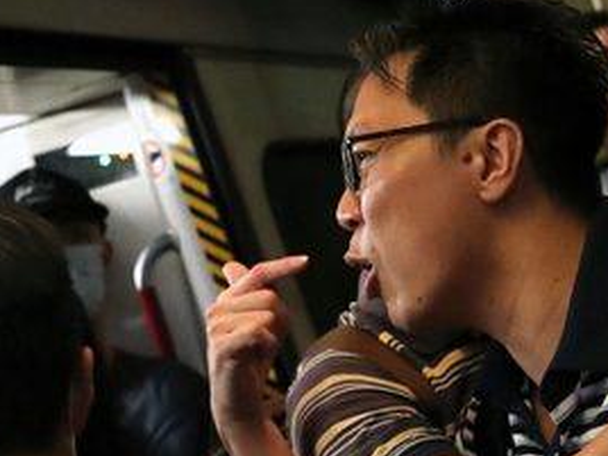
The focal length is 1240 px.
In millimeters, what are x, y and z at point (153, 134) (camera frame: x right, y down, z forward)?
(-490, -302, 4038)

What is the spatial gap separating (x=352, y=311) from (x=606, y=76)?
462 mm

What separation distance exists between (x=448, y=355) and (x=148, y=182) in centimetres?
257

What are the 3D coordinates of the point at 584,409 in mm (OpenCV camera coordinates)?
(319, 208, 1433)

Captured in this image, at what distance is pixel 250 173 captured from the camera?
417 centimetres

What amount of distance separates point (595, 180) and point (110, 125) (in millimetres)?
2765

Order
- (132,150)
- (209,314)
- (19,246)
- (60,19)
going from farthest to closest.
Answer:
(132,150), (60,19), (209,314), (19,246)

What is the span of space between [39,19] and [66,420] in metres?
2.35

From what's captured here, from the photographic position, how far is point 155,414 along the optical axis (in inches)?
127

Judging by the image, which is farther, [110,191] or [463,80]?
[110,191]

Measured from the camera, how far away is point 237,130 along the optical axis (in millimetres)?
4161

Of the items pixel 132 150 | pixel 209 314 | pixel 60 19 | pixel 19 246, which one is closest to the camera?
pixel 19 246

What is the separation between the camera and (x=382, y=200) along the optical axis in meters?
1.55

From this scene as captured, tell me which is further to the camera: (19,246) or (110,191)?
(110,191)

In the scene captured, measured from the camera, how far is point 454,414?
165 cm

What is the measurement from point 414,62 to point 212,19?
2.78 m

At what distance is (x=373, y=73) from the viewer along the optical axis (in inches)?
65.7

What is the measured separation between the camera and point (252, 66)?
4.44 meters

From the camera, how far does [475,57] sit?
1611 millimetres

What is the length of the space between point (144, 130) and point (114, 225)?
0.44 meters

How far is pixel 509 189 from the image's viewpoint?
1538 millimetres

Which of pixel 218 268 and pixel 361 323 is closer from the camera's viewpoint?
pixel 361 323

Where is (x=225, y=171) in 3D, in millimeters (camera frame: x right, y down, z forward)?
(-256, -184, 4065)
